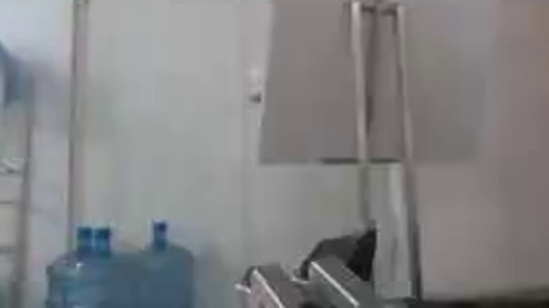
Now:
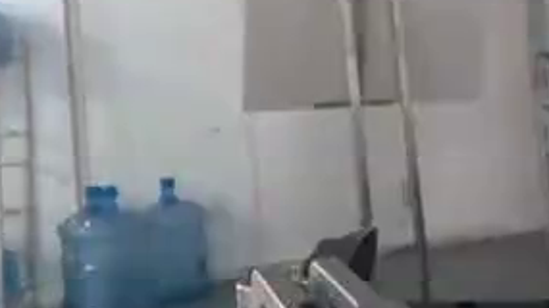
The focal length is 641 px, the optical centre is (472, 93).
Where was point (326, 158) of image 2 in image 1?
[317, 211]
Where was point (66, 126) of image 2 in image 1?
[63, 166]
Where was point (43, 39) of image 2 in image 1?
[48, 80]
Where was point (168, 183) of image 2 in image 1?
[161, 228]
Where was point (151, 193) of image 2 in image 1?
[142, 237]
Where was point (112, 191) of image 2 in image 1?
[106, 233]
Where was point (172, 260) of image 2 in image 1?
[158, 307]
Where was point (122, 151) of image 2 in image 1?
[117, 194]
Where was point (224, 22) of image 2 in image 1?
[226, 72]
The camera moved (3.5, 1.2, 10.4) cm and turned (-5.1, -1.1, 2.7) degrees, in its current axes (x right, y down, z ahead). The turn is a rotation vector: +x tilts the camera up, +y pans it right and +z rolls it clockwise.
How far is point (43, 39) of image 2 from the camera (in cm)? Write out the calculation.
Match in image 1: (48, 80)
Lens distortion: too large to triangulate
Depth by eye ≈ 325.3 cm
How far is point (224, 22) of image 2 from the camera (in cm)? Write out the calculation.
Match in image 1: (226, 72)
Lens distortion: small
With the camera's turn undone = (226, 72) rotated by (5.1, 1.1, -2.7) degrees = (237, 26)
Parallax in x = 237 - 224 = 13 px
Pixels from centre = 237 - 472 = -235 px
Depth = (focal length * move right - pixels from centre * move ahead) / parallax = (641 * 3.5 - (-235) * 10.4) / 13 = (2243.5 - (-2444)) / 13 = 4687.5 / 13 = 360.6 cm
